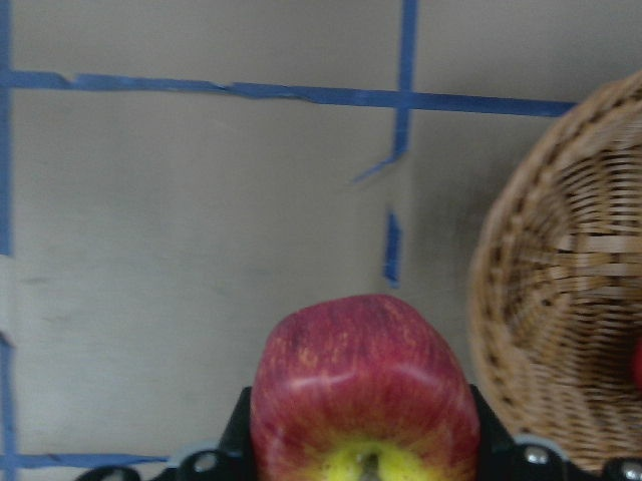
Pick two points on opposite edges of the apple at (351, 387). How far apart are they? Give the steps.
Real size ~ 5.8 cm
Opposite edges: (253, 387), (468, 387)
Size in pixels = 468 - 253 = 215 px
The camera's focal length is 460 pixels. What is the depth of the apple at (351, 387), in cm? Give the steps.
Distance from the camera = focal length * real size / size in pixels = 460 * 5.8 / 215 = 12.4 cm
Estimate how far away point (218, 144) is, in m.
0.281
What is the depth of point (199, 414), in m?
0.300
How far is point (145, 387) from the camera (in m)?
0.295
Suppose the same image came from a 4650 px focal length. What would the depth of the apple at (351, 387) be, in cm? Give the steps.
Distance from the camera = focal length * real size / size in pixels = 4650 * 5.8 / 215 = 125.4 cm
